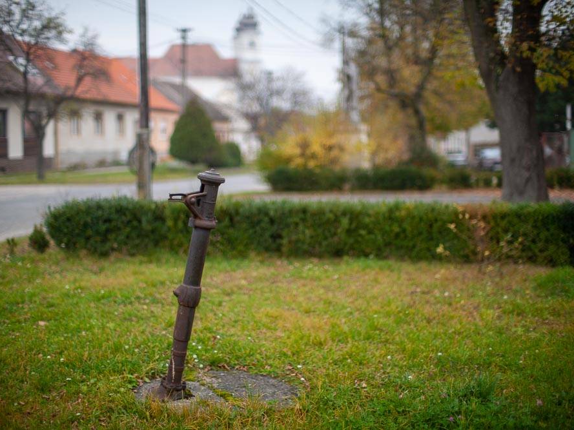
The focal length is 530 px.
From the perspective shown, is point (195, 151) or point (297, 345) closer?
point (297, 345)

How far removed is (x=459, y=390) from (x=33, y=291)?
15.1 feet

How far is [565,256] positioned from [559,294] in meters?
1.49

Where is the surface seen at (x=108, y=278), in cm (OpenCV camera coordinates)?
(-226, 81, 673)

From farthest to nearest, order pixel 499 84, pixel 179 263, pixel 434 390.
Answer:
pixel 499 84
pixel 179 263
pixel 434 390

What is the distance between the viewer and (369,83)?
22977 millimetres

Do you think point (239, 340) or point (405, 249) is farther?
point (405, 249)

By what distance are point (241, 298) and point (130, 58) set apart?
5801 centimetres

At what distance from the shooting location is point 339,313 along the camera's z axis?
5.66 metres

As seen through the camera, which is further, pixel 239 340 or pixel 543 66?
pixel 543 66

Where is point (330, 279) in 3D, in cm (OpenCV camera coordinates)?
(58, 85, 706)

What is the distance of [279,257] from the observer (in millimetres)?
8468

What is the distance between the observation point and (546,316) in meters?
5.47

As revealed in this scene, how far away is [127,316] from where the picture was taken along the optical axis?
213 inches

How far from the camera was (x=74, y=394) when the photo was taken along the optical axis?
375cm

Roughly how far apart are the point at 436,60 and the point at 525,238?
13613mm

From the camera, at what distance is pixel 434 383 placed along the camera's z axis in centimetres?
404

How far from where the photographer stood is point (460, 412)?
3595mm

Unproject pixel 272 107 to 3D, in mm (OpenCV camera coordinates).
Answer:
(-1673, -12034, 59916)

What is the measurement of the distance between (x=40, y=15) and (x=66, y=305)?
4.69m

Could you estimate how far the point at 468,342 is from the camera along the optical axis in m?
4.85

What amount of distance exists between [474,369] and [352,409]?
4.00ft

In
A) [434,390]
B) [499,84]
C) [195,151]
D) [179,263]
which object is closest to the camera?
[434,390]
